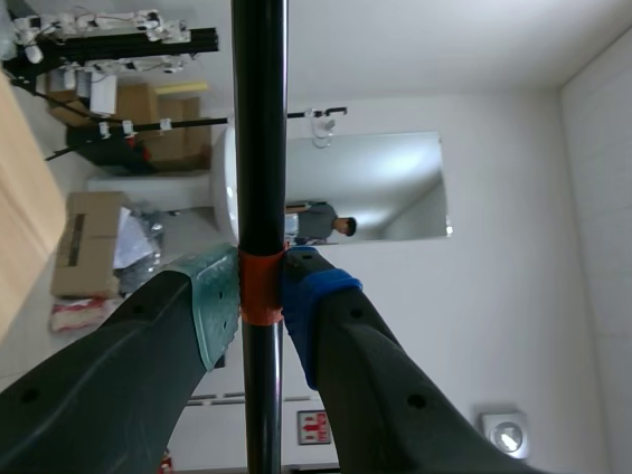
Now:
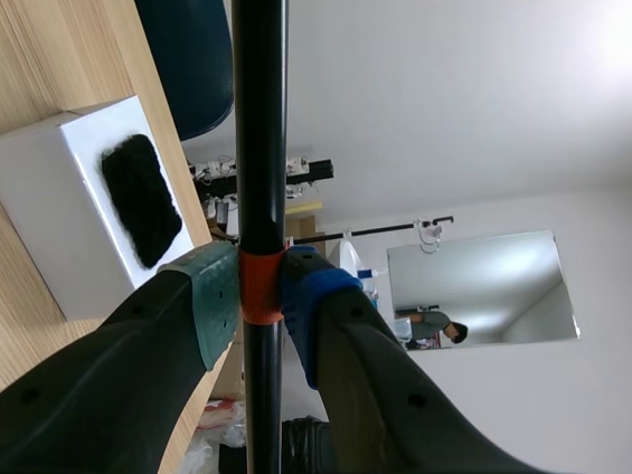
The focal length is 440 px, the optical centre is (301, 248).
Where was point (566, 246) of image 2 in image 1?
[450, 150]
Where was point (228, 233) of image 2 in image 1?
[95, 109]
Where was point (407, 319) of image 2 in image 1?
[294, 214]
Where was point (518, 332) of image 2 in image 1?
[398, 228]
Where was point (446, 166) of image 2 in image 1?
[345, 51]
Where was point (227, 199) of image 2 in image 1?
[90, 67]
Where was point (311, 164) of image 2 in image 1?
[193, 32]
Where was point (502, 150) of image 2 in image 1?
[403, 39]
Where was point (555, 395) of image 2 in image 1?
[423, 287]
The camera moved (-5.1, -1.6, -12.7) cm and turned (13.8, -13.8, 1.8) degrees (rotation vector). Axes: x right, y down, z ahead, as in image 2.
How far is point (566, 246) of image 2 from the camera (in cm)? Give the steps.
Match in image 1: (450, 150)
Lens distortion: small
Corrected for the turn = (450, 150) rotated by (-13.8, 13.8, -1.8) degrees = (574, 246)
Disparity in x = 574 - 566 = 8 px, too small to triangulate
Depth ≈ 247.5 cm
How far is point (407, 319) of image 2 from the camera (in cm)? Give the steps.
Match in image 1: (294, 214)
Lens distortion: small
Corrected for the turn = (294, 214) rotated by (-13.8, 13.8, -1.8) degrees = (403, 320)
Disparity in x = 403 - 407 = -4 px, too small to triangulate
Depth ≈ 249.5 cm
